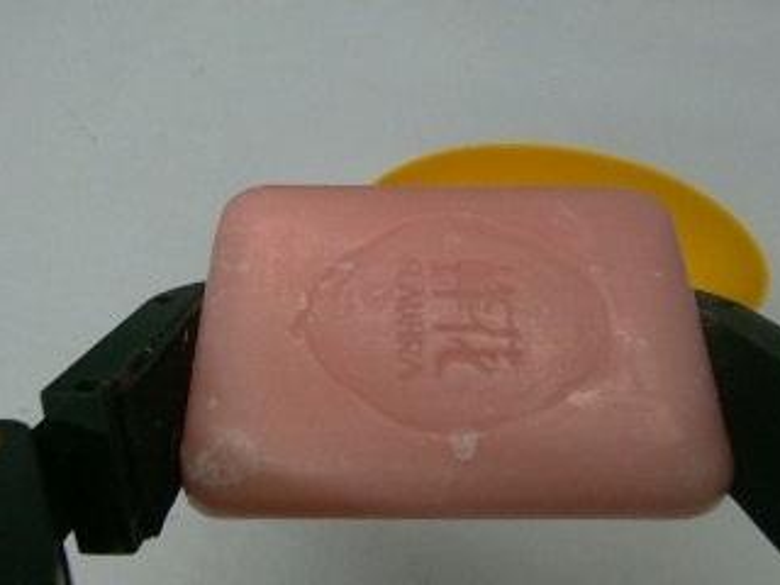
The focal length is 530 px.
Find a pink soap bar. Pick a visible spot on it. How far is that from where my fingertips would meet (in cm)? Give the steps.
Where the fingertips would meet: pixel (433, 333), depth ≈ 11.2 cm
Pink soap bar: pixel (452, 359), depth ≈ 7.5 cm
Ahead = object depth - fingertip depth = 7.5 - 11.2 = -3.7 cm
Right of the fingertips ≈ 0.0 cm
Down from the fingertips ≈ 0.1 cm
Straight-line distance = √(ahead² + right² + down²) = √((-3.7)² + 0.0² + 0.1²) = 3.7 cm
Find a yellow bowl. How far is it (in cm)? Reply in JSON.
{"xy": [725, 257], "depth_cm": 16.4}
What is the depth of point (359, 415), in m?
0.072
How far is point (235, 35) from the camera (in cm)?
32.3
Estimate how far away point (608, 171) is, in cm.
17.7
